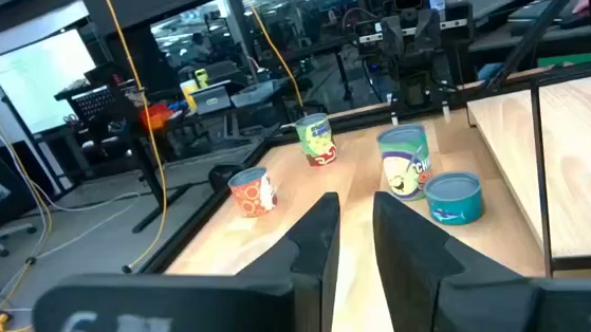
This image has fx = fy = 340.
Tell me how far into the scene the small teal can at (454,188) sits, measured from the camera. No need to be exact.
It's 16 in away.
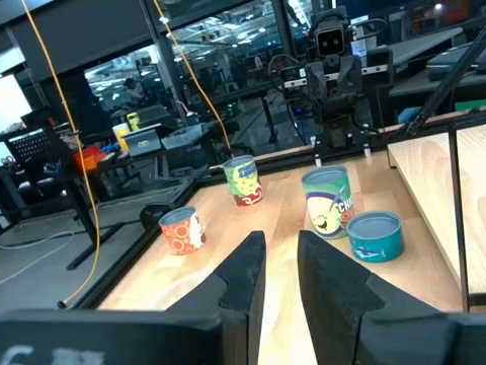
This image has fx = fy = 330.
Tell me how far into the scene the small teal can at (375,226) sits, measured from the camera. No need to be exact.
It's 16 in away.
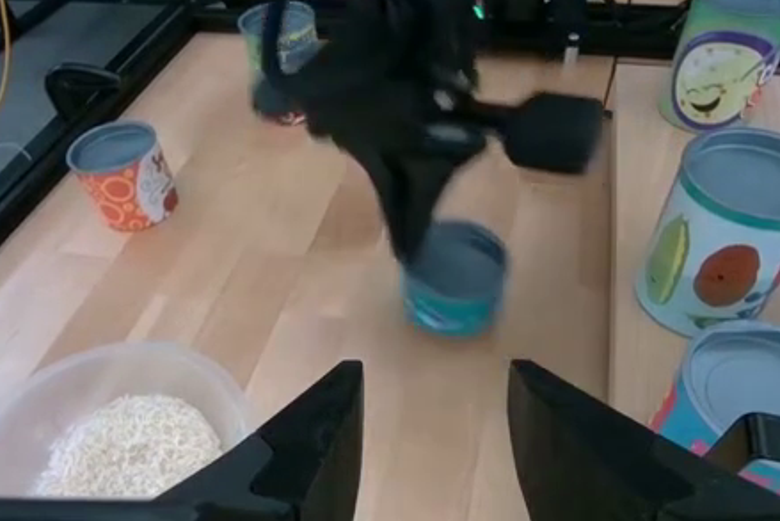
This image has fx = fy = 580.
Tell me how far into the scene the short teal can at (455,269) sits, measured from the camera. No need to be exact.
It's 13 in away.
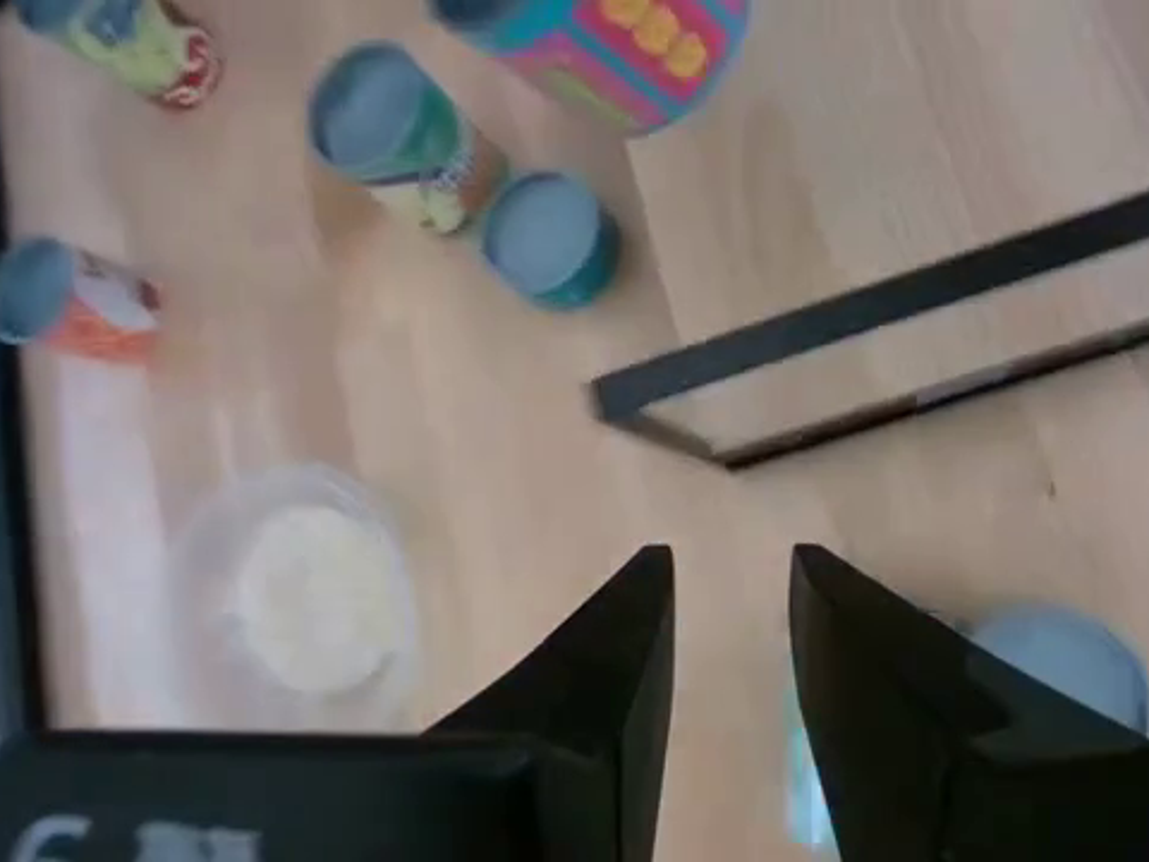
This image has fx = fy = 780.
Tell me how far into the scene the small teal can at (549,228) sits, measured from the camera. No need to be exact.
It's 15 in away.
